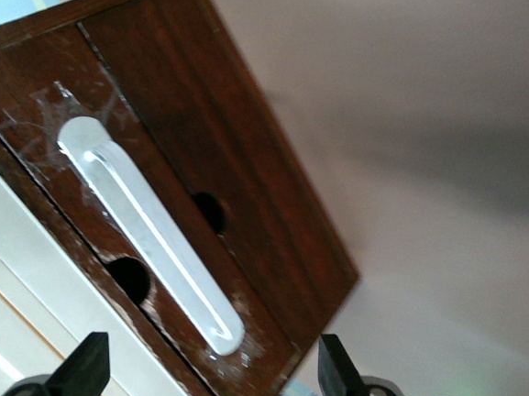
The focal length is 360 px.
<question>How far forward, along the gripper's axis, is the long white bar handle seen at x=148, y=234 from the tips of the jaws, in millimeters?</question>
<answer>99 mm</answer>
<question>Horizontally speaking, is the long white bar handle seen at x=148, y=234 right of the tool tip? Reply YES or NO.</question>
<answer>NO</answer>
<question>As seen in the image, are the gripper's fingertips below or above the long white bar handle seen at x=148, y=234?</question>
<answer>below</answer>
